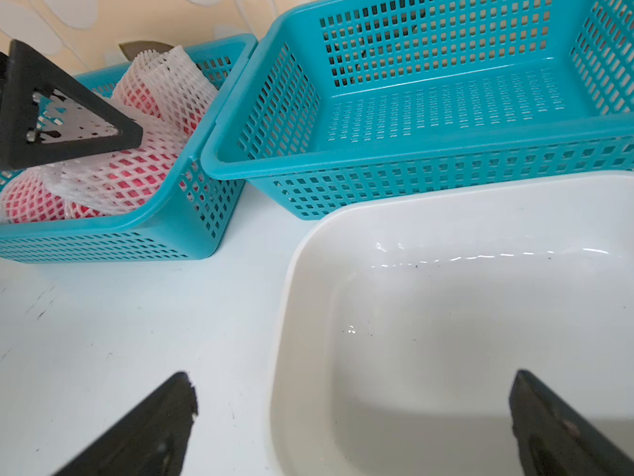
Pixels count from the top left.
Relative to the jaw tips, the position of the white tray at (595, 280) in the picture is higher.
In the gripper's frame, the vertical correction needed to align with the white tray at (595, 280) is 0.047 metres down.
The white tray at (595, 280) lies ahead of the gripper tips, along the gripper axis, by 0.112 metres.
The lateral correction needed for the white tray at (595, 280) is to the right.
